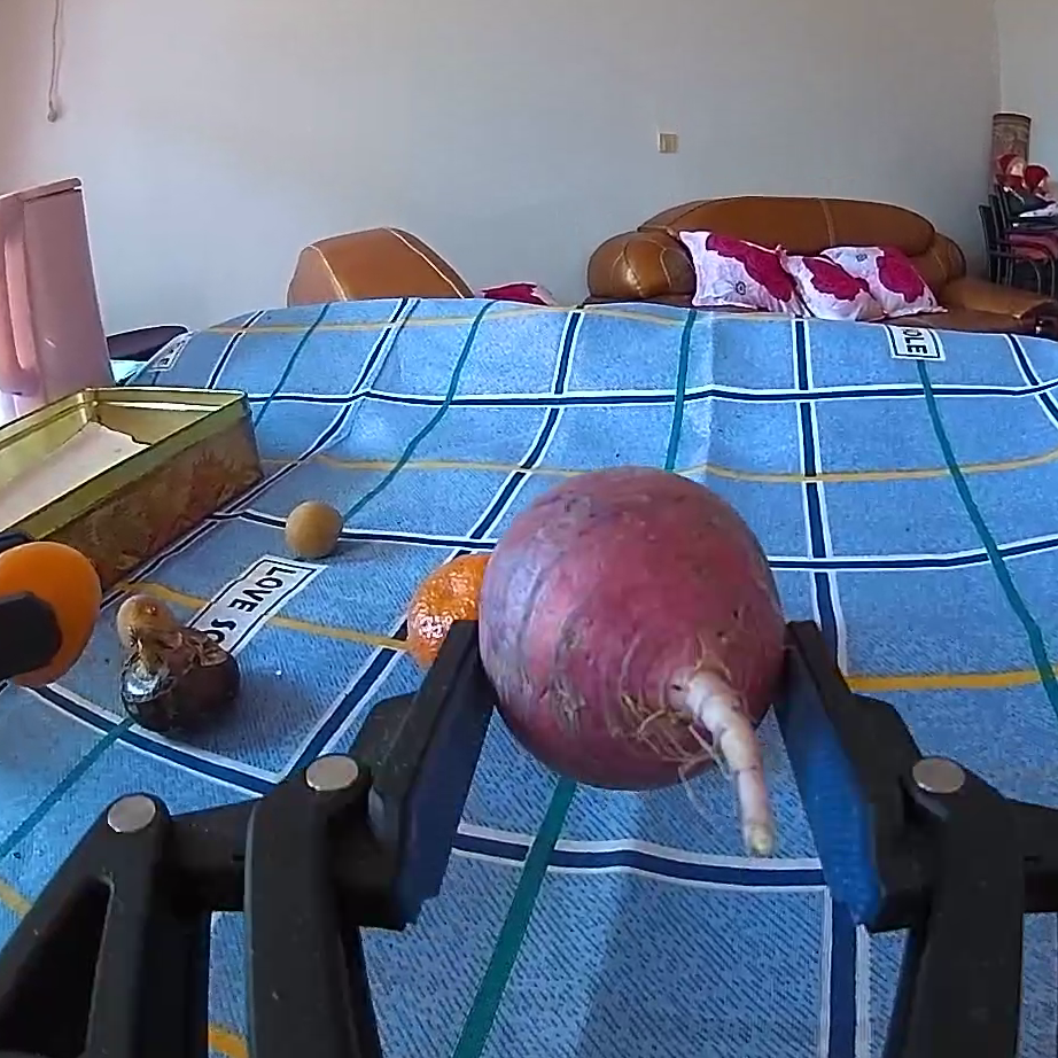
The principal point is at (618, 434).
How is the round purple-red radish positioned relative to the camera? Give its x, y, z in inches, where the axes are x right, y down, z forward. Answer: [0.0, 0.8, 3.6]
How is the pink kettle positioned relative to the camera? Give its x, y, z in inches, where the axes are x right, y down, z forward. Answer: [-19.9, -3.6, 17.0]
